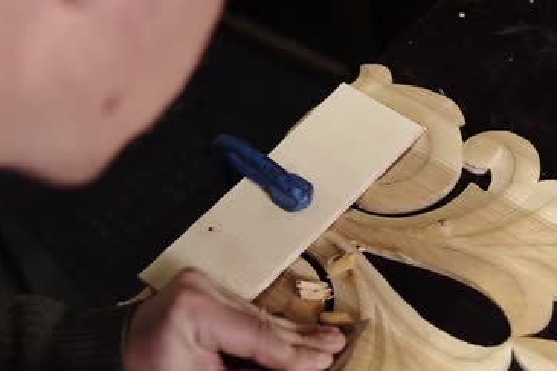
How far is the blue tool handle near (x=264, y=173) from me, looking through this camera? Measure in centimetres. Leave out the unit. 113.4
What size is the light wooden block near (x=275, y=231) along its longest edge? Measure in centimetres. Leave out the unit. 22.4
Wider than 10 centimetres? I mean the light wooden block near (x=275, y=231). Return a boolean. False
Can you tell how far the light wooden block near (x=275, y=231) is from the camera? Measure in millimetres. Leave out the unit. 1112
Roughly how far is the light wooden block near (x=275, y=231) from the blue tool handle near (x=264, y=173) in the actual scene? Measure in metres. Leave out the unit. 0.050
